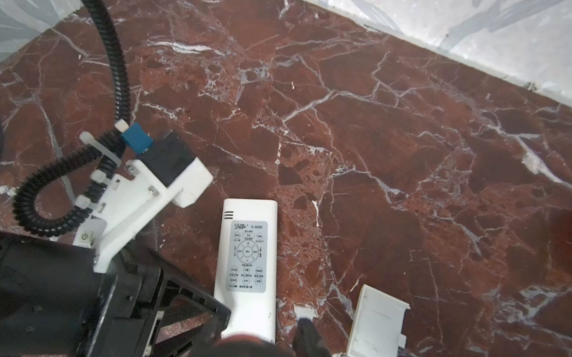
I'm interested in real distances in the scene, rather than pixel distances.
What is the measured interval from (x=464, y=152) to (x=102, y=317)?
36.3 cm

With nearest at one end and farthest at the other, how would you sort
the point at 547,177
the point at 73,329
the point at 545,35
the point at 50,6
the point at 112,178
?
the point at 73,329 < the point at 112,178 < the point at 547,177 < the point at 545,35 < the point at 50,6

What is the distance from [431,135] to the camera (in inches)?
12.59

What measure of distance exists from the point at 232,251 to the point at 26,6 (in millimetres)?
556

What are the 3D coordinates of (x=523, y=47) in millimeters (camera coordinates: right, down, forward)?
(301, -157, 369)

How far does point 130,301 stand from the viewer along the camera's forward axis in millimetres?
117

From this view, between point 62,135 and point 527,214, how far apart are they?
20.90 inches

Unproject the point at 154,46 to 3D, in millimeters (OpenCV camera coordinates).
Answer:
(-202, -188, 364)

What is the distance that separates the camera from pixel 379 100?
33.9 centimetres

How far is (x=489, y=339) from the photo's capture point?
23.1cm

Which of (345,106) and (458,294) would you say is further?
(345,106)

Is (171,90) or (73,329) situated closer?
(73,329)

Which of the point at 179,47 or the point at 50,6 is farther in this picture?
the point at 50,6

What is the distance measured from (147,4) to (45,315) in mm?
467

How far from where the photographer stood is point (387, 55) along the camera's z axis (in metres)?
0.38

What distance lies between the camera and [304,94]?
33.7 cm

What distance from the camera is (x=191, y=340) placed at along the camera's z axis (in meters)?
0.17

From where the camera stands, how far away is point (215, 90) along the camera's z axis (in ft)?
1.09

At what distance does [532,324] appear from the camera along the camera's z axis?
239 mm

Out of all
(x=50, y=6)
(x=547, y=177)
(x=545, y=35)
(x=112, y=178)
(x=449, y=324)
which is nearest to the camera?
(x=112, y=178)

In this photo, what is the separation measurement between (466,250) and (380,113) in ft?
0.55

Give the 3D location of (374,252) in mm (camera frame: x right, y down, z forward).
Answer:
(84, 68, 255)

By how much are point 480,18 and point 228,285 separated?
0.44 meters
